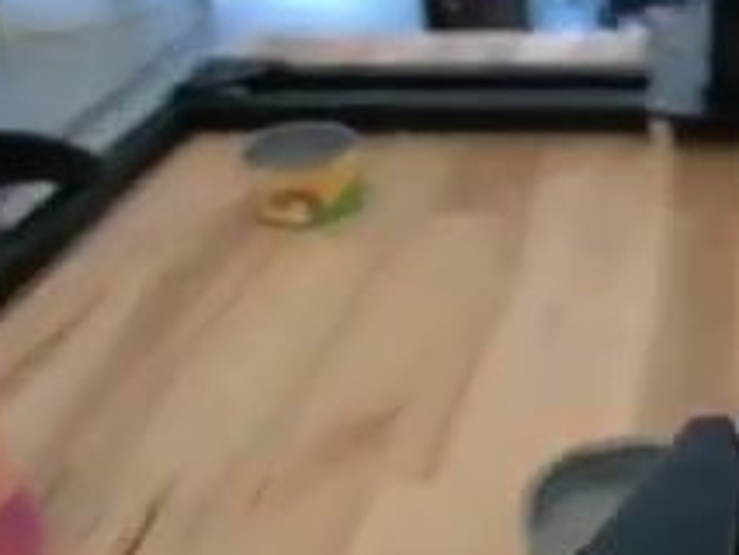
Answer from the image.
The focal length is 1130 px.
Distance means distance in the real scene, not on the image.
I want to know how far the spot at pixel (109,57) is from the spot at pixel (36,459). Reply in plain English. I get 319.9 centimetres.
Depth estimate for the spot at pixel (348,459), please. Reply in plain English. I'd estimate 45.4 centimetres.
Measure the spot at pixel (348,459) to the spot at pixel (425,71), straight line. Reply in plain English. Around 38.9 centimetres, point to point.
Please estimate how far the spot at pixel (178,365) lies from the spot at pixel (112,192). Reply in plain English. Roughly 19.0 centimetres.
